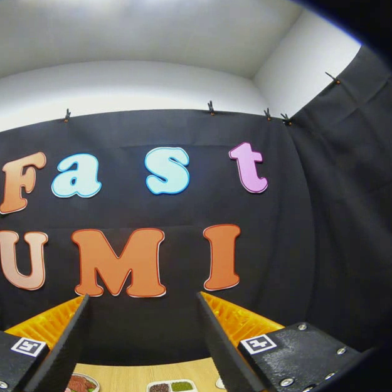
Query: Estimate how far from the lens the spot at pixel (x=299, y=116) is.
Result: 1099 millimetres
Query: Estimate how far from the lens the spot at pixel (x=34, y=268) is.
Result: 572 millimetres
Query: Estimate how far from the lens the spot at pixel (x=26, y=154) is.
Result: 711 millimetres
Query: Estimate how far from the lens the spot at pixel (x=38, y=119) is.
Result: 963 millimetres
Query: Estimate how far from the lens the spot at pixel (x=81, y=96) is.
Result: 1178 millimetres
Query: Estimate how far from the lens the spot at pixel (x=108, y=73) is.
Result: 1336 millimetres
